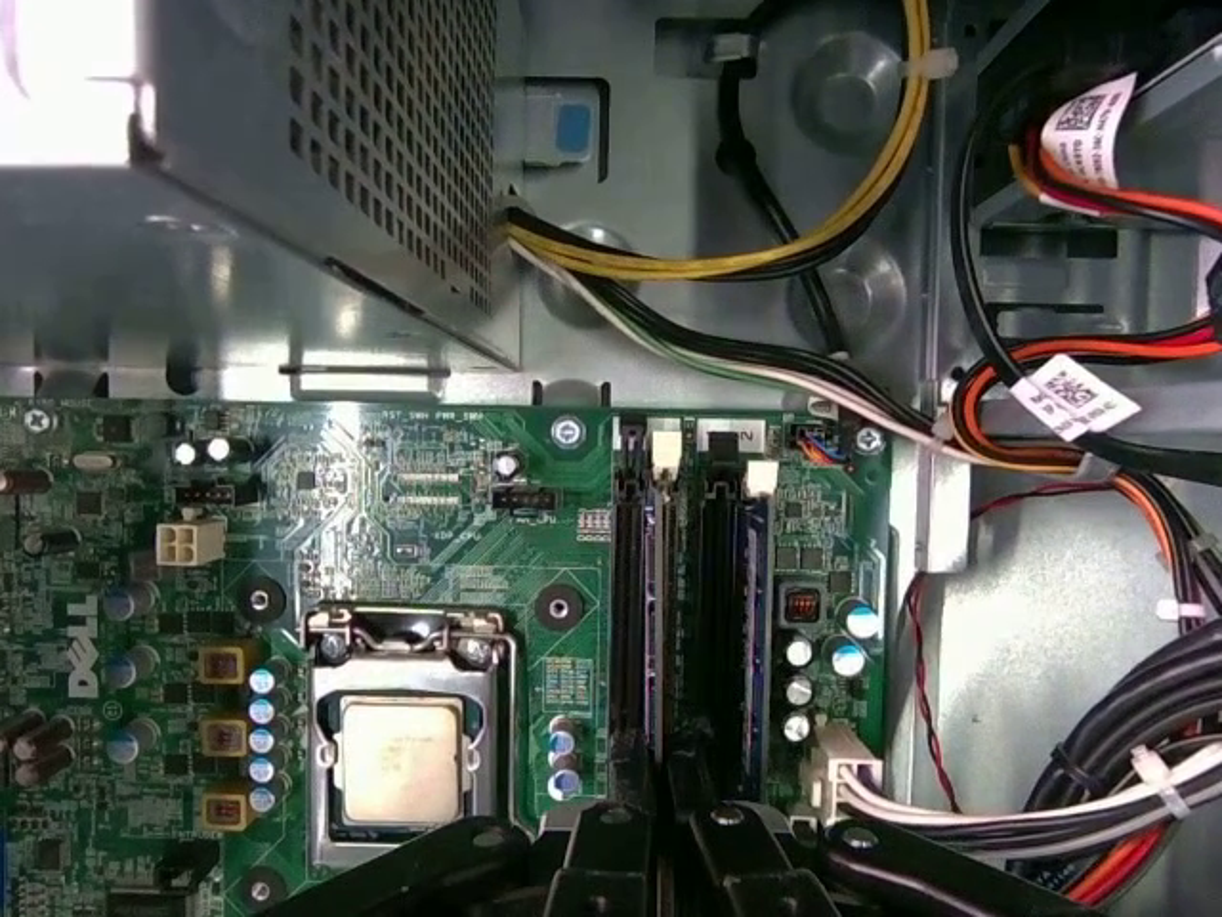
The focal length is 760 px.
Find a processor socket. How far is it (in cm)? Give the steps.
Location: (403, 747)
Edges: (400, 698), (400, 826)
Size in the image = 826 - 698 = 128 px
Real size: about 3.2 cm
Depth = focal length * real size / size in the image = 760 * 3.2 / 128 = 19.0 cm
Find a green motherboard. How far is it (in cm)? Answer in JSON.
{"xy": [461, 518], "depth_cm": 18.7}
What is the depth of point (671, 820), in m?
0.120
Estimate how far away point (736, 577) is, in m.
0.172
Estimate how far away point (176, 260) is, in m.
0.069
